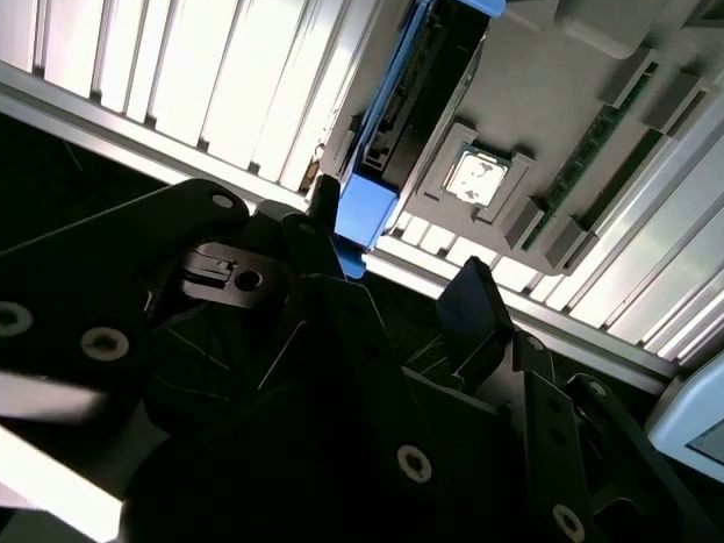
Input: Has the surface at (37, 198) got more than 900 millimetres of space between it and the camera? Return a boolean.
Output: true
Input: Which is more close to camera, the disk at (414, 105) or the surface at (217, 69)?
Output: the disk at (414, 105)
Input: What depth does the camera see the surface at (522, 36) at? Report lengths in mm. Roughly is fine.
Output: 282 millimetres
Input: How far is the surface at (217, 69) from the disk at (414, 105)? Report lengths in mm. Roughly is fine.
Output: 200 millimetres
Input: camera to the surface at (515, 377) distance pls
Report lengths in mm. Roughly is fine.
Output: 107 millimetres
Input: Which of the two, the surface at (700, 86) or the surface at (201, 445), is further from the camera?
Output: the surface at (700, 86)
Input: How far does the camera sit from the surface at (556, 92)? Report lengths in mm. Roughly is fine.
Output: 297 millimetres
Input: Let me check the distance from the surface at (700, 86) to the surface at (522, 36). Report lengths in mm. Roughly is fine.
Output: 108 millimetres
